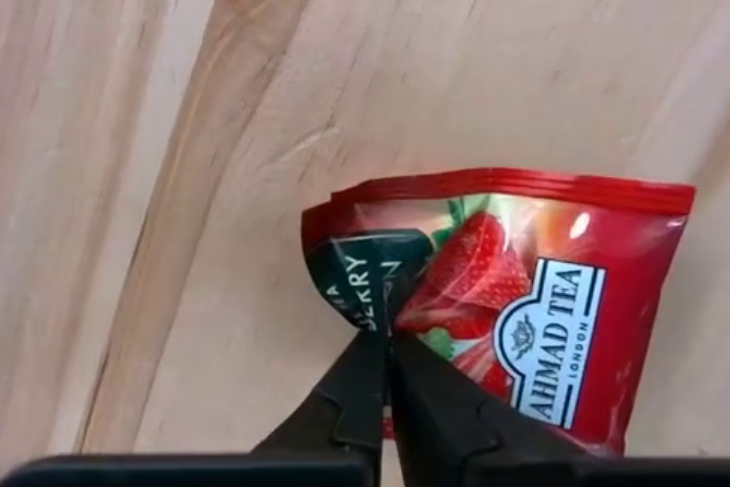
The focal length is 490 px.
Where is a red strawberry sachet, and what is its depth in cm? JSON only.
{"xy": [503, 262], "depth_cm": 7.8}
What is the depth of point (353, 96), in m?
0.078
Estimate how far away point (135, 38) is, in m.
0.075
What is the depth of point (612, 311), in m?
0.079
